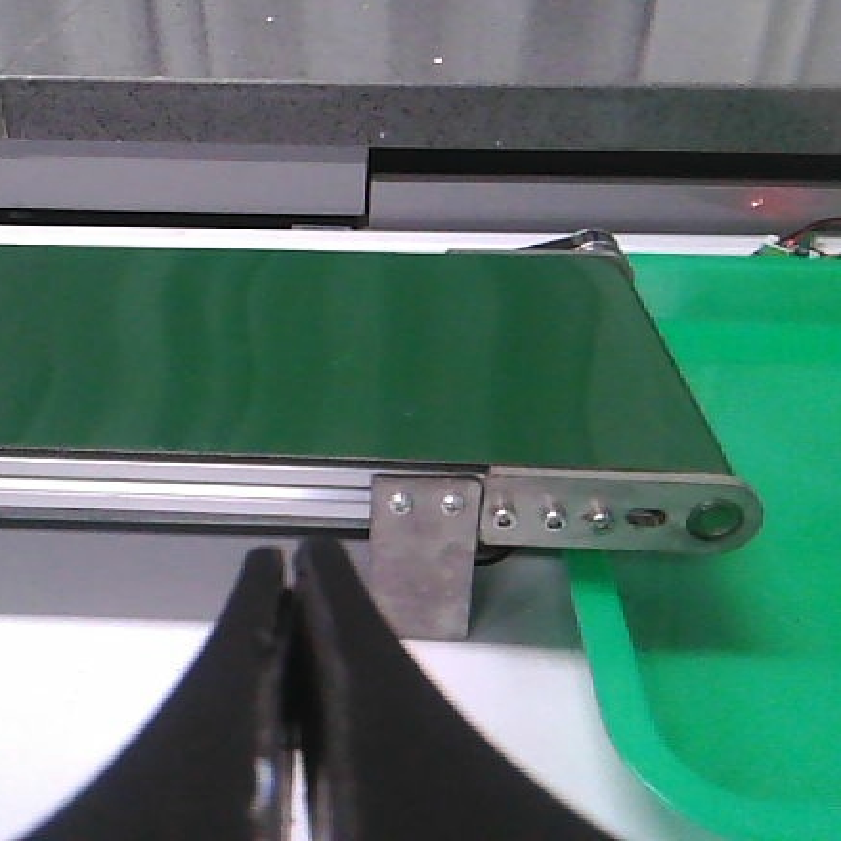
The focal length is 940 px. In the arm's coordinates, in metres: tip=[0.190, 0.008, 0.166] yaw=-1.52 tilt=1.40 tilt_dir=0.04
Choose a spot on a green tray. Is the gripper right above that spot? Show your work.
Green tray: pixel (748, 668)
Going straight down, the gripper lands: below the picture
Gap right in the picture ≈ 0.147 m
Gap up in the picture ≈ 0.130 m
Picture right, in the arm's axes = (cos(yaw), sin(yaw)) = (cos(-1.52), sin(-1.52)) = (0.051, -0.999)
Picture up, in the arm's axes = (-sin(yaw), cos(yaw)) = (0.999, 0.051)
Move = gap right × picture right + gap up × picture up = 0.147 × (0.051, -0.999) + 0.130 × (0.999, 0.051) = (0.137, -0.140) m
Target = tip + move = (0.190, 0.008) + (0.137, -0.140) = (0.327, -0.132) m
Distance to move = √(0.137² + (-0.140)²) = 0.196 m
Lined up (within 0.02 m)? 0.196 ≥ 0.02, so no
